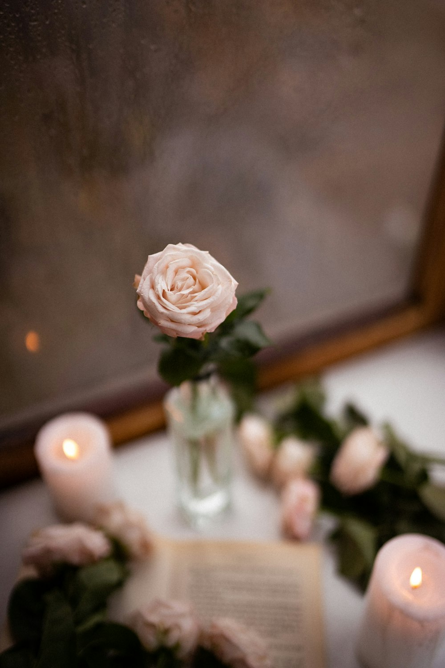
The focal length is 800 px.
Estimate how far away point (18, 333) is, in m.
0.689
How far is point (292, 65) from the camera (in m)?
0.657
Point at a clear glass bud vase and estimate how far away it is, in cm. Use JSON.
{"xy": [201, 446], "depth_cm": 68.1}
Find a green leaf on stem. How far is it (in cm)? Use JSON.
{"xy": [355, 548], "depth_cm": 66.0}
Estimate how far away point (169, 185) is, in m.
0.678
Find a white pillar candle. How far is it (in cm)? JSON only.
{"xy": [76, 463], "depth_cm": 67.9}
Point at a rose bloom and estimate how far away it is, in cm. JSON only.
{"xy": [185, 291], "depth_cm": 50.9}
